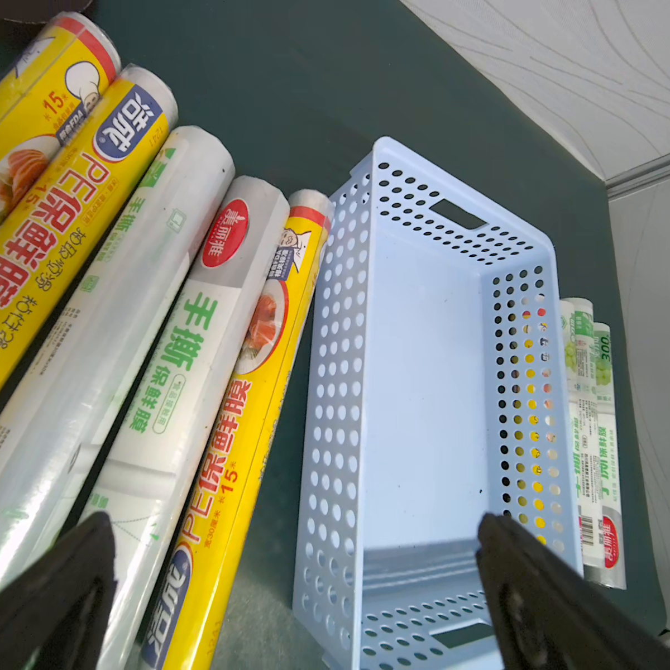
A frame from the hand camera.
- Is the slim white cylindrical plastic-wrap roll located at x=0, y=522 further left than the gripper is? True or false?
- True
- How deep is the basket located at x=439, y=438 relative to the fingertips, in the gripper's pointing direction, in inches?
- 8.9 in
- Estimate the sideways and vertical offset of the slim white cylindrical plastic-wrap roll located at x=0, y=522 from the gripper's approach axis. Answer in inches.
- 5.1 in to the left / 2.3 in down
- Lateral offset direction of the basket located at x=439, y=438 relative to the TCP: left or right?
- Right
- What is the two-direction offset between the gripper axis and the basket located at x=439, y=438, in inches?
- 5.4 in to the right / 7.0 in down
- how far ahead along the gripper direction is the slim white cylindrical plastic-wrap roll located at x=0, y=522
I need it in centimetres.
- 4.7 cm
